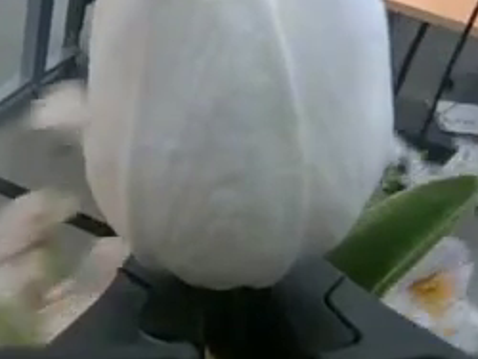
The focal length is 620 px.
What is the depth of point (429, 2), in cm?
161.9
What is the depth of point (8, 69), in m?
2.508
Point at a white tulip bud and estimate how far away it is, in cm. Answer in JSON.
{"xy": [239, 50], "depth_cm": 7.1}
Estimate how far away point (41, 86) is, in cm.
239.8
